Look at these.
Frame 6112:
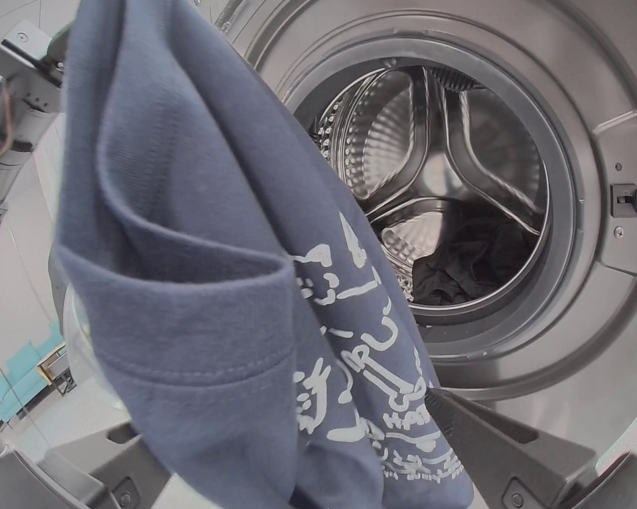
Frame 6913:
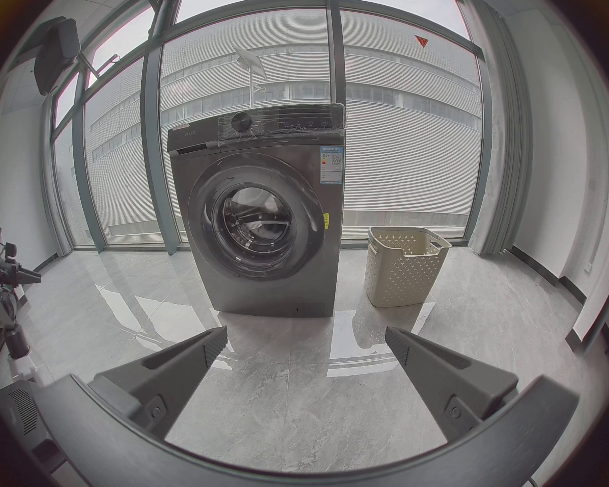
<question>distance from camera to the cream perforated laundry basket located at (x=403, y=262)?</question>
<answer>Somewhere near 26.4 in.</answer>
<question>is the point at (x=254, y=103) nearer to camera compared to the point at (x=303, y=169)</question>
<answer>No</answer>
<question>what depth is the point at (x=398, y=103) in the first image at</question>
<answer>Maybe 15.2 in.</answer>
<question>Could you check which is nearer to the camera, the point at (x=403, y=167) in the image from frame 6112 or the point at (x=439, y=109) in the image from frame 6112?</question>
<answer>the point at (x=439, y=109) in the image from frame 6112</answer>
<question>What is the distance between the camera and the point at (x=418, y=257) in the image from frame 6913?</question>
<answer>Roughly 25.8 in from the viewpoint.</answer>
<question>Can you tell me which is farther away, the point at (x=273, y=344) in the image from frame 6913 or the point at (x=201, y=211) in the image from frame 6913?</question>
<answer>Farther: the point at (x=273, y=344) in the image from frame 6913</answer>
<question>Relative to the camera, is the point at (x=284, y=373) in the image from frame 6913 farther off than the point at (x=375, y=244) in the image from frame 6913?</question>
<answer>No</answer>
